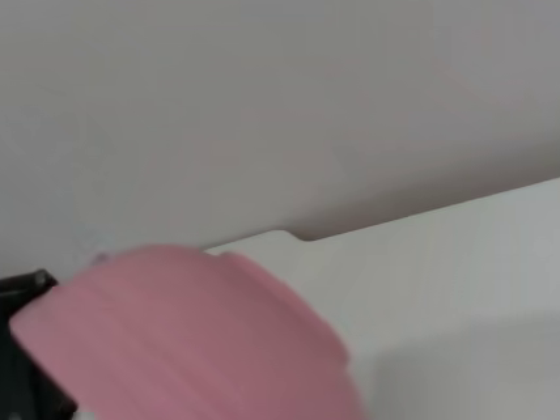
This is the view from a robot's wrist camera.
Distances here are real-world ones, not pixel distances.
Input: The point at x=423, y=332 from the point at x=168, y=139, distance? Use a full sentence.
Output: A straight line from the point at x=423, y=332 to the point at x=168, y=139 would be 0.251 m long.
Input: Judging from the image, how far is the point at x=105, y=11 from the point at x=339, y=230? Use a full sentence.
Output: The point at x=105, y=11 and the point at x=339, y=230 sit about 0.256 m from each other.
Input: how far is it the point at x=543, y=147 to the point at x=300, y=49
Use a full sentence.
Output: The Euclidean distance from the point at x=543, y=147 to the point at x=300, y=49 measures 0.172 m.
Input: From this vantage point, how far off is the point at x=423, y=332? Use a full sentence.
Output: Looking through the camera, the point at x=423, y=332 is about 0.470 m away.
Input: What's the depth to the point at x=295, y=3? Use a full sentence.
Output: From where the picture was taken, the point at x=295, y=3 is about 0.477 m away.
